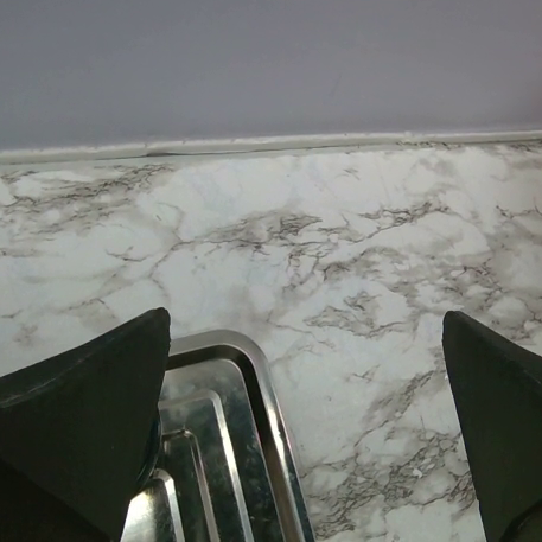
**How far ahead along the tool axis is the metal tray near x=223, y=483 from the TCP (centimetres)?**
1.1 centimetres

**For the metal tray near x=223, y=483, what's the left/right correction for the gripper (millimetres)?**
67 millimetres to the left

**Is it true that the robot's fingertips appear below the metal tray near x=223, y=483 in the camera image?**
no

